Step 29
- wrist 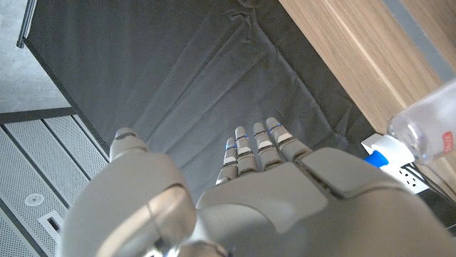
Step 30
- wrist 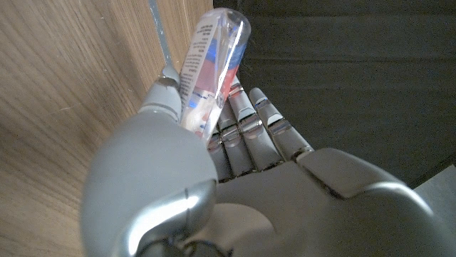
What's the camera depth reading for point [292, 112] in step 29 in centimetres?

48.0

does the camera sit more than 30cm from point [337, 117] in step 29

Yep.

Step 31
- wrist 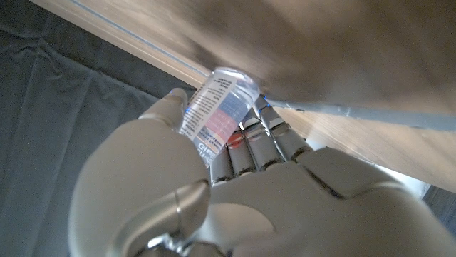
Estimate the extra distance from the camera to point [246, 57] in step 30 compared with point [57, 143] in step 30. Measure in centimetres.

35.9

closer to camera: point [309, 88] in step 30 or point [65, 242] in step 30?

point [65, 242] in step 30

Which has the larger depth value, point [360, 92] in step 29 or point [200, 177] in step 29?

point [200, 177] in step 29

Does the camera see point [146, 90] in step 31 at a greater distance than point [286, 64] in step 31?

Yep.

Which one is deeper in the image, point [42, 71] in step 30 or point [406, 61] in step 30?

point [406, 61] in step 30

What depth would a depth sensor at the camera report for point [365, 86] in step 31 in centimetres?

6.8

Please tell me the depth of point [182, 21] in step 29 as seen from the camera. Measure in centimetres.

51.7

